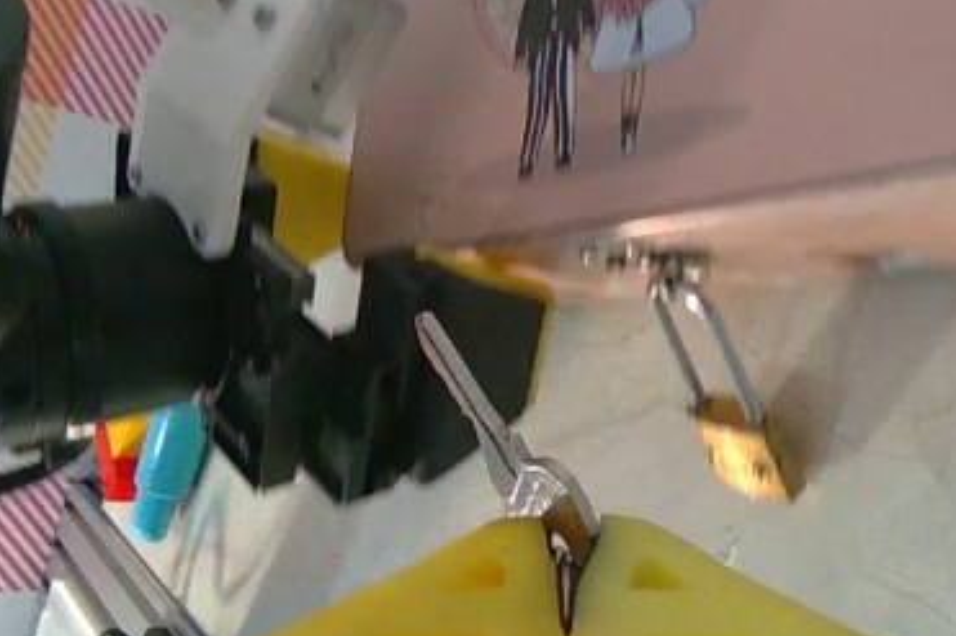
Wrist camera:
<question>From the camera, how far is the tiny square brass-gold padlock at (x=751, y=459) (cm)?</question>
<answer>Approximately 28.6 cm.</answer>
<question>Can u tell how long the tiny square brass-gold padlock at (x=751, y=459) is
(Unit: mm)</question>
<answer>Somewhere around 36 mm.</answer>
